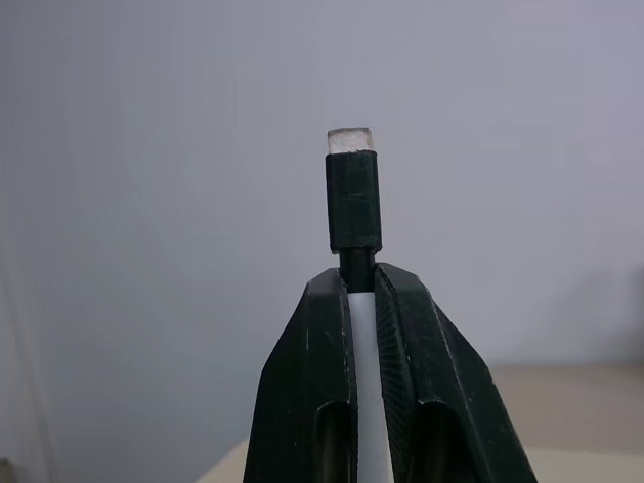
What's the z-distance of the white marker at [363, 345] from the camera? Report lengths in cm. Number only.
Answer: 9
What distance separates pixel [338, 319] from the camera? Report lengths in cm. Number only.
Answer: 7
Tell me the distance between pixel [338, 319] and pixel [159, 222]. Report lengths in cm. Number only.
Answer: 79
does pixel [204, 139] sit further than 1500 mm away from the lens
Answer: Nope
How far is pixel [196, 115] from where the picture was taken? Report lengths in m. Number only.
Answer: 0.74
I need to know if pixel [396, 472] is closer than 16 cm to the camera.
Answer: Yep
